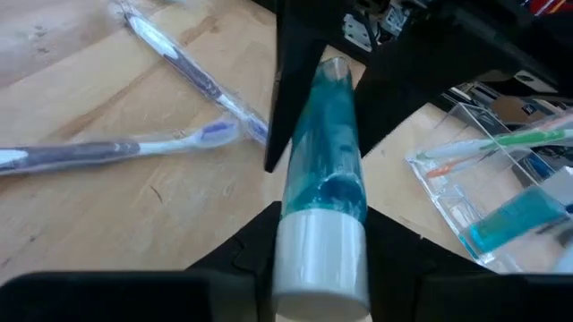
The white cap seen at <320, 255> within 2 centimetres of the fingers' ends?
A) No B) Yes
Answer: A
